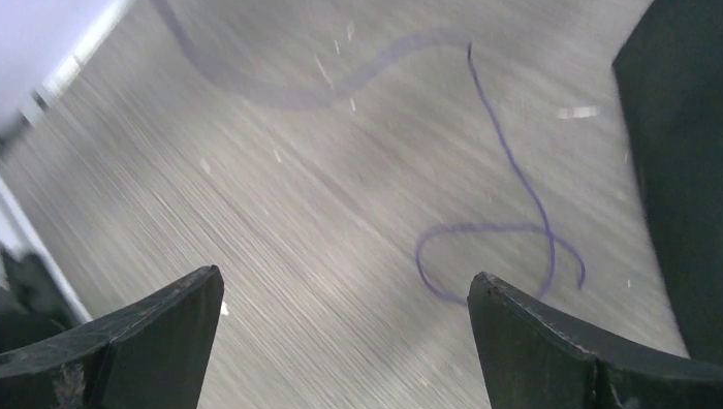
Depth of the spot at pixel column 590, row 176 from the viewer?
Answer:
28.7 centimeters.
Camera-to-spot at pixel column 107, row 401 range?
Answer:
7.8 centimeters.
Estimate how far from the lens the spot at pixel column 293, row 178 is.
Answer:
35.6 centimeters.
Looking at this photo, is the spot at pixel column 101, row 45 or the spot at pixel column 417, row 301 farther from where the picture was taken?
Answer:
The spot at pixel column 101, row 45.
